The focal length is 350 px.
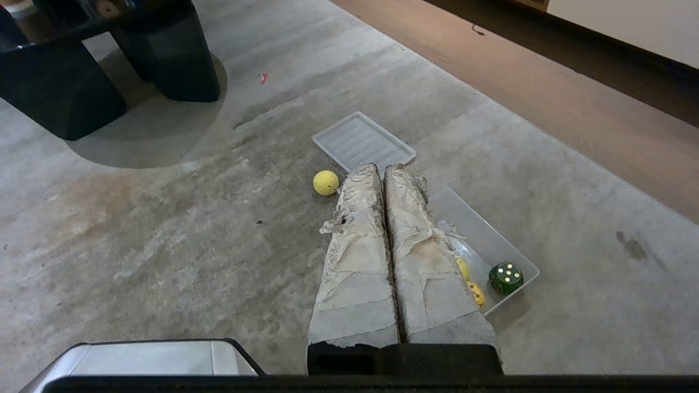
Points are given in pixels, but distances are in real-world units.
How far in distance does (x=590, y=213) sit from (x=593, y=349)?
0.319 meters

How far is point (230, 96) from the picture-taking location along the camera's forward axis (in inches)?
49.85

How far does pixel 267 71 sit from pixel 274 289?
90.2 cm

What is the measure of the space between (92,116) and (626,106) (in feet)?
5.604

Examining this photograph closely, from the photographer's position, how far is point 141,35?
1.068m

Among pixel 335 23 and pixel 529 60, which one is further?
pixel 335 23

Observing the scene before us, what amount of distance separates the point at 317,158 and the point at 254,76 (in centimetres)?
53.9

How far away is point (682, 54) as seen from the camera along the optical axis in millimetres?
953

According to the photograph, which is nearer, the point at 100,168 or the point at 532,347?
the point at 532,347

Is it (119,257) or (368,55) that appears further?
(368,55)

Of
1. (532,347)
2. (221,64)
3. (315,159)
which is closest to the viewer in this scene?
(532,347)

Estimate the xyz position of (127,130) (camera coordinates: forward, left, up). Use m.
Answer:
(1.210, 0.774, 0.232)

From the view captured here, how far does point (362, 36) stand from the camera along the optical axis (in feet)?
4.671

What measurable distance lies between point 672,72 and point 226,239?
139.2 cm

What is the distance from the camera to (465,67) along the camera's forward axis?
1.222 m

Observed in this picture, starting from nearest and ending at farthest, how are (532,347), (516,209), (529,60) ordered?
(532,347) → (516,209) → (529,60)

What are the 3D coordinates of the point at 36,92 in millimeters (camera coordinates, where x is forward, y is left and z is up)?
(1048, 944, 316)

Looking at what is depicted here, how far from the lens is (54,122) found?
1130 millimetres

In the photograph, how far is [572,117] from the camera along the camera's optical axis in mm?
1019

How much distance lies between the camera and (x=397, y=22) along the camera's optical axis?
1465 mm

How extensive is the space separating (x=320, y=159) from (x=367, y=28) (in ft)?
2.521

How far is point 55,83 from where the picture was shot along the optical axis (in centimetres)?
106.5

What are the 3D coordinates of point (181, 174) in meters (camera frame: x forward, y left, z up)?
(1.041, 0.502, 0.069)
